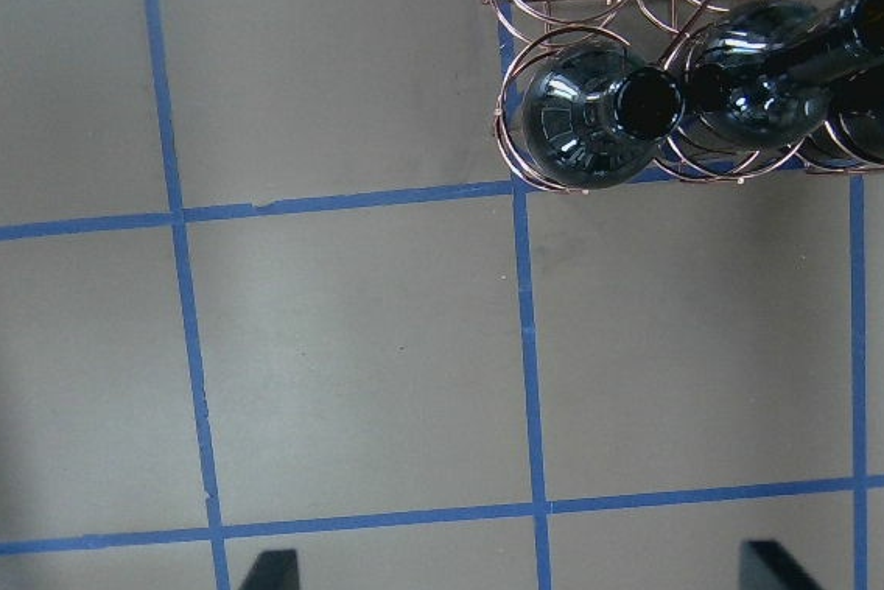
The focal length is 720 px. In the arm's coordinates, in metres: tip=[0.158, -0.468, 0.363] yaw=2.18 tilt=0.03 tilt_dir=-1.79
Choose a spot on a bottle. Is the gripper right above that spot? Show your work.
Bottle: pixel (598, 114)
Going straight down, the gripper lands at: (491, 340)
Gap right in the picture ~ 0.040 m
Gap up in the picture ~ 0.120 m
Picture right, in the arm's axes = (cos(yaw), sin(yaw)) = (cos(2.18), sin(2.18)) = (-0.572, 0.820)
Picture up, in the arm's axes = (-sin(yaw), cos(yaw)) = (-0.820, -0.572)
Move = gap right * picture right + gap up * picture up = 0.040 * (-0.572, 0.820) + 0.120 * (-0.820, -0.572) = (-0.121, -0.036) m
Goal = tip + move = (0.158, -0.468) + (-0.121, -0.036) = (0.037, -0.504) m
Length of the move = sqrt((-0.121)**2 + (-0.036)**2) = 0.126 m
Lined up (within 0.02 m)? 0.126 >= 0.02, so no
